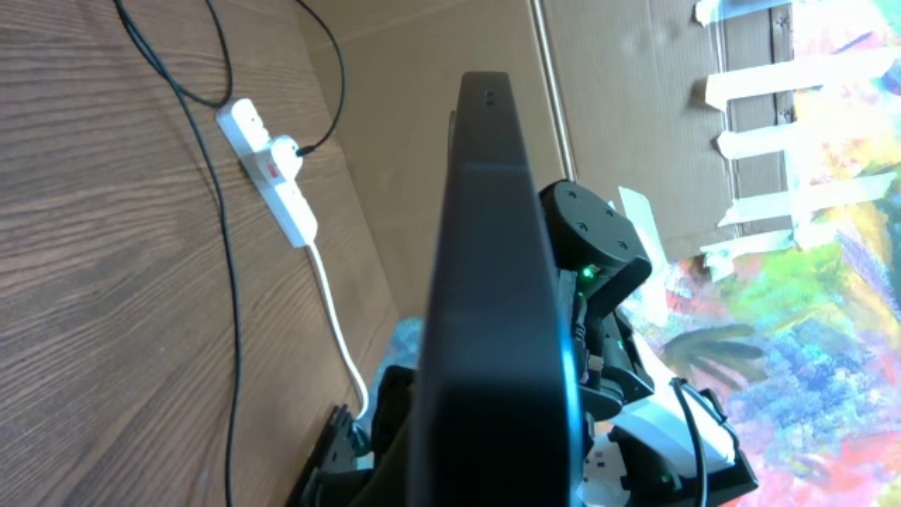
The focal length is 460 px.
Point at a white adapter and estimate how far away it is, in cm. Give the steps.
Position in the image: (268, 154)
Endpoints: (237, 101), (316, 230)
Apparent span = √((316 - 237)² + (230 - 101)²) = 151 px
Real span ≈ 19.8 cm
Depth = focal length · real span / apparent span = 460 · 19.8 / 151 = 60.3 cm
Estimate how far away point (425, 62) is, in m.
0.874
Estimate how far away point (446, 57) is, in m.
0.866
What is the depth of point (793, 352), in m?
1.017
